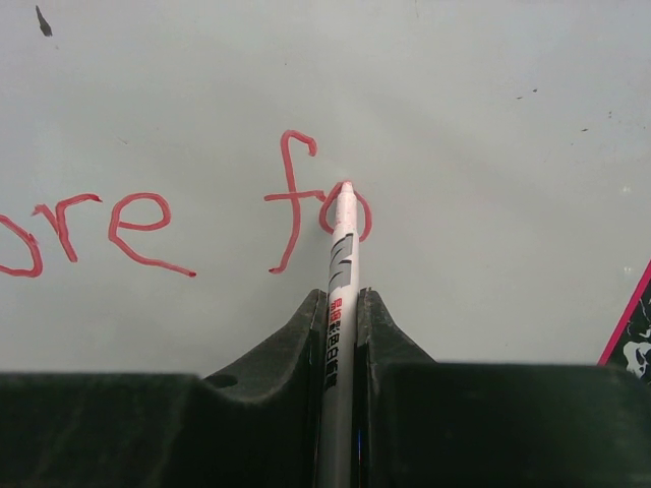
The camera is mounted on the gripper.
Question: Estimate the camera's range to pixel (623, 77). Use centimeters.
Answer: roughly 16.9 centimeters

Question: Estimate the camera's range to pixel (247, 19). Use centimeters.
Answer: roughly 14.8 centimeters

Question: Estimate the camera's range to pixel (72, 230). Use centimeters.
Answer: roughly 18.7 centimeters

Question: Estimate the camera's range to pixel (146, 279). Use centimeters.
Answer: roughly 20.5 centimeters

